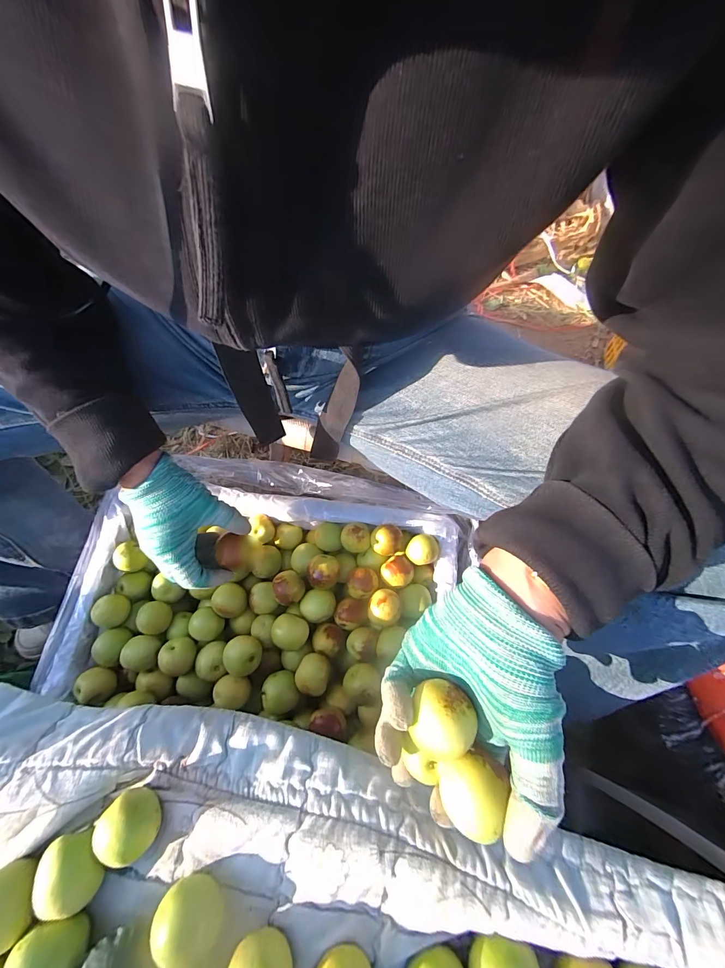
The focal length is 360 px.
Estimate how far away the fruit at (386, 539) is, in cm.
42.9
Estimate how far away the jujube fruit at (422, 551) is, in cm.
42.7
